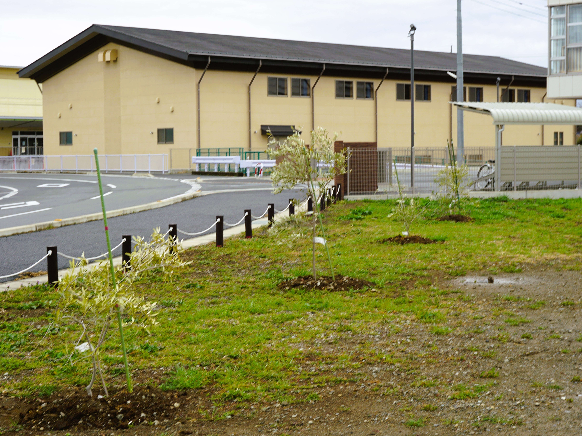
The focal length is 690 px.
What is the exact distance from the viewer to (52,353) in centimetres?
638

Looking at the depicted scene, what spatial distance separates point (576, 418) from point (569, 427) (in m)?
0.18

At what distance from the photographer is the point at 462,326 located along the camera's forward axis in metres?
7.24

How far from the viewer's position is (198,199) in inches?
875

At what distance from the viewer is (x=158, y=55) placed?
41.4 meters

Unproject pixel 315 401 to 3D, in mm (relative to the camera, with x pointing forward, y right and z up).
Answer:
(5203, 181, -1372)

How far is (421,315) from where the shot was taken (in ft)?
25.2

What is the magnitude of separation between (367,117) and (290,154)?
1442 inches

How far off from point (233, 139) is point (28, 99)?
1470 inches

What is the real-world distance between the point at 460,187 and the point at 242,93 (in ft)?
85.1

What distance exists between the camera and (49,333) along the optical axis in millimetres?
6998

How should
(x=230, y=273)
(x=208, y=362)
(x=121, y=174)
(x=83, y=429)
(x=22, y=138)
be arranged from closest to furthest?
(x=83, y=429) < (x=208, y=362) < (x=230, y=273) < (x=121, y=174) < (x=22, y=138)

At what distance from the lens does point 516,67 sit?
179 ft

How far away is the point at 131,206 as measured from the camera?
19.8 m

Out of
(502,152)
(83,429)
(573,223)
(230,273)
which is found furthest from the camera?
(502,152)

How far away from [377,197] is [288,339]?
15.0 meters

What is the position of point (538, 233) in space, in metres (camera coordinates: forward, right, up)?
(14.61, 5.26, -0.32)

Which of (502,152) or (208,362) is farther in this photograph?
(502,152)

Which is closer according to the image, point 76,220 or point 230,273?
point 230,273

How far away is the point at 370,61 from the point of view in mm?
44648

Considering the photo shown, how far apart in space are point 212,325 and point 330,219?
390 inches

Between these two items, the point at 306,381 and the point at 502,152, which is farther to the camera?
the point at 502,152

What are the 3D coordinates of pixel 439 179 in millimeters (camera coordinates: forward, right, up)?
(16972, 3654, 954)
